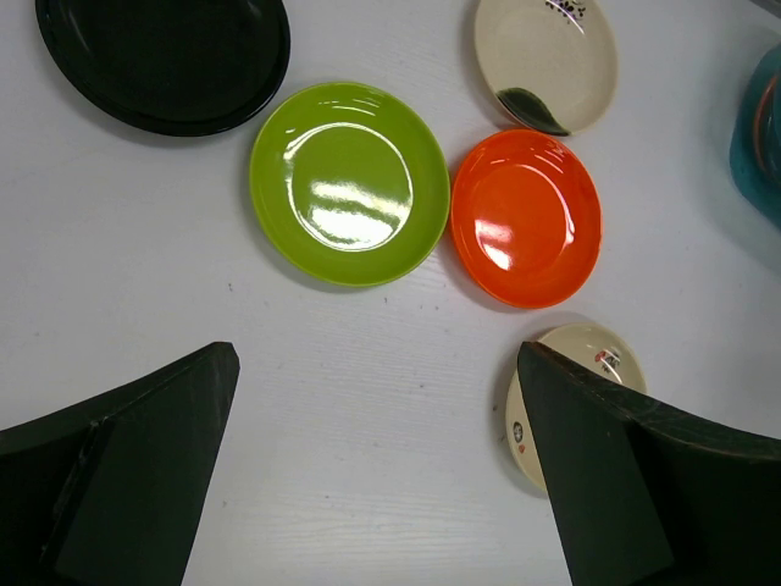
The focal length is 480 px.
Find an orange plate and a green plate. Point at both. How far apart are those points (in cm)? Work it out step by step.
Orange plate: at (527, 214), depth ≈ 41.2 cm
Green plate: at (350, 182), depth ≈ 35.7 cm
Offset across the image ≈ 14.9 cm
Depth offset = 41.2 - 35.7 = 5.5 cm
Distance = sqrt(offset across the image^2 + depth offset^2) = sqrt(14.9^2 + 5.5^2) = 15.9 cm
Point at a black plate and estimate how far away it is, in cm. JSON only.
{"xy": [177, 67], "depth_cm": 31.4}
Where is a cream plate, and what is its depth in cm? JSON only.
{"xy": [546, 51], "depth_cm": 42.8}
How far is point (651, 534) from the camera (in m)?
0.076
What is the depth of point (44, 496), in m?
0.069
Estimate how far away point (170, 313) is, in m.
0.315
